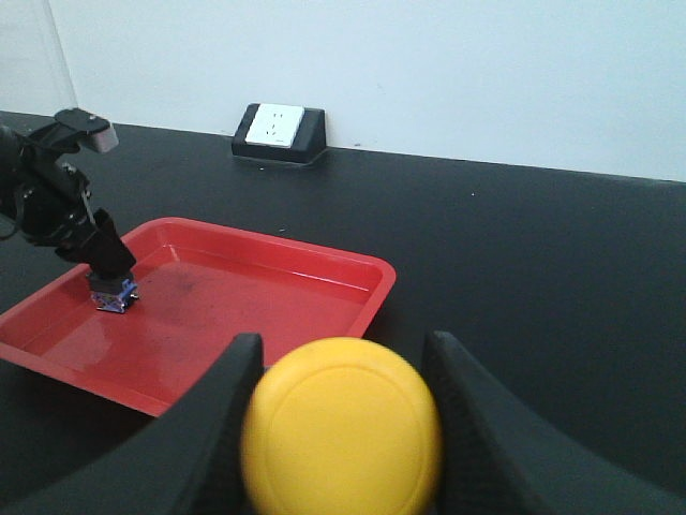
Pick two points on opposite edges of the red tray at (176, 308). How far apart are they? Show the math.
Actual size ~ 30.8 cm
Opposite edges: (28, 367), (332, 248)
Size in pixels = sqrt((332 - 28)**2 + (367 - 248)**2) = 326 px
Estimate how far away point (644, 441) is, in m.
0.41
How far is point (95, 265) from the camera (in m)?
0.52
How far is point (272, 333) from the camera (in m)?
0.52
